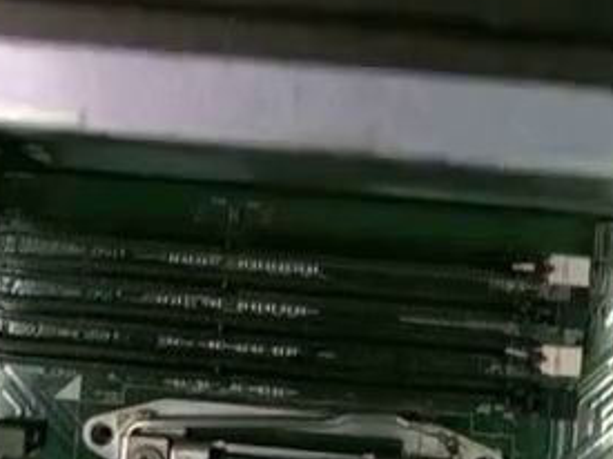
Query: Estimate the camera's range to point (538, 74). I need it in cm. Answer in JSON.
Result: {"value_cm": 6.8}
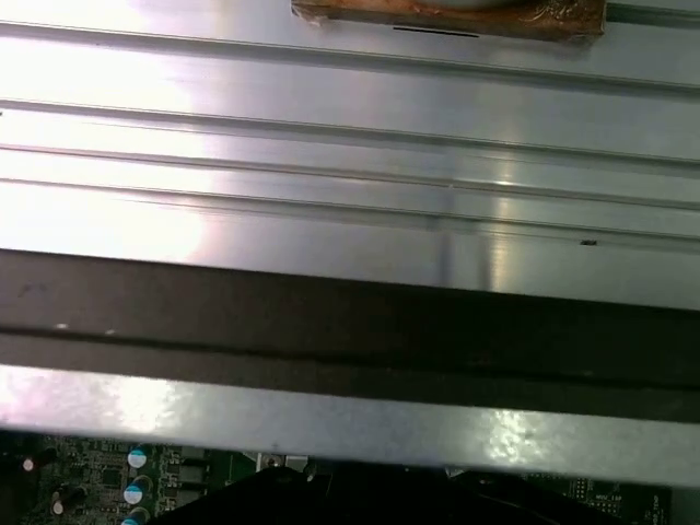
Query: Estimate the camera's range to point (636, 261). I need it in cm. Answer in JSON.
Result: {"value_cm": 22.7}
